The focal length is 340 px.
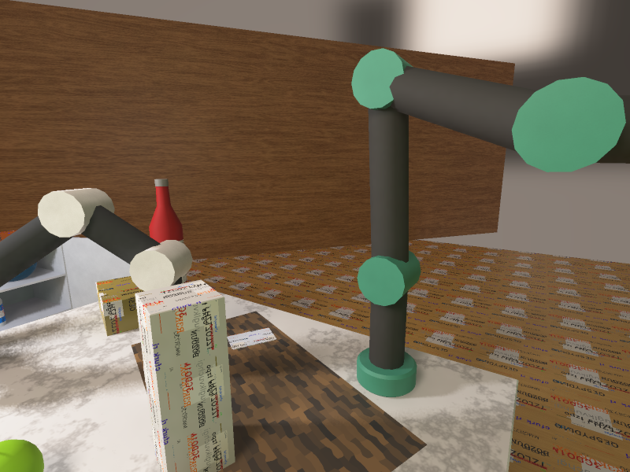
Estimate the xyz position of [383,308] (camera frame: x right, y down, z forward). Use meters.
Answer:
(0.098, 0.104, 0.477)

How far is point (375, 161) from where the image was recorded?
17.64 inches

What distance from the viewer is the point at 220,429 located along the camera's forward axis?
36.1cm

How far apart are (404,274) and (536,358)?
1901 mm

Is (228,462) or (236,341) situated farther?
(236,341)

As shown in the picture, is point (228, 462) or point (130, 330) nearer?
point (228, 462)

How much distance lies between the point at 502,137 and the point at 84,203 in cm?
51.0

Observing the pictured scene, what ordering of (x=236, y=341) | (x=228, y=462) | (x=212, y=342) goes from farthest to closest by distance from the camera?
(x=236, y=341) > (x=228, y=462) > (x=212, y=342)

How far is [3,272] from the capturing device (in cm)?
45.9

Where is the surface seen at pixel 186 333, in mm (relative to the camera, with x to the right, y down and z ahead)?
(-123, 93, 321)

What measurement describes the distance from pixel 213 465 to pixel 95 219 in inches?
13.84

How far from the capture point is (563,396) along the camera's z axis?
5.073ft

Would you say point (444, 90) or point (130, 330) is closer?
point (444, 90)

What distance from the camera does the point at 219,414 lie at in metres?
0.36

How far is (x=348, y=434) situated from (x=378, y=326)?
0.475 feet

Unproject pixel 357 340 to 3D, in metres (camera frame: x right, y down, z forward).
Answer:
(0.083, 0.201, 0.646)

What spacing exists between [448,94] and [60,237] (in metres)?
0.53

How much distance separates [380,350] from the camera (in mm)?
492

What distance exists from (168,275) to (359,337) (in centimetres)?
37.6

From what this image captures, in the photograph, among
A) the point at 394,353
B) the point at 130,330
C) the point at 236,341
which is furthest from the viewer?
the point at 130,330

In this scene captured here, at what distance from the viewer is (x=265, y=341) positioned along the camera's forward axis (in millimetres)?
643

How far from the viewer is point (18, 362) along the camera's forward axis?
1.902 ft

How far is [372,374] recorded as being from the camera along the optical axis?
1.597ft
